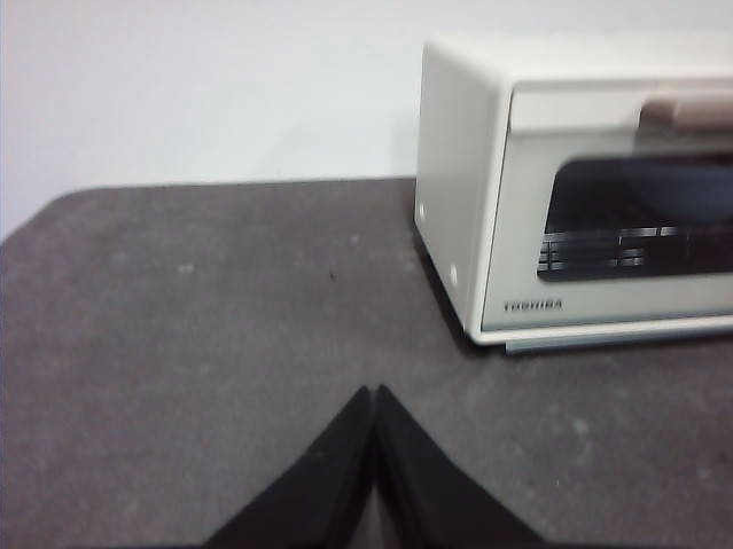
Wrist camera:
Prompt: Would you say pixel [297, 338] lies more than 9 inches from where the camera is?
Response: Yes

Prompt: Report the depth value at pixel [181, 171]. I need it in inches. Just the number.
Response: 27.9

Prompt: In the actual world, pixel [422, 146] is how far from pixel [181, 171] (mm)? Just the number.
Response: 388

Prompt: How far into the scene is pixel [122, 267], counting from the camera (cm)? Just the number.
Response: 51.5

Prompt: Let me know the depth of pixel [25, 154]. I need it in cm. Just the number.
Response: 67.7

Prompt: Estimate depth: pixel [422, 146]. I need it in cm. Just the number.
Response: 46.2

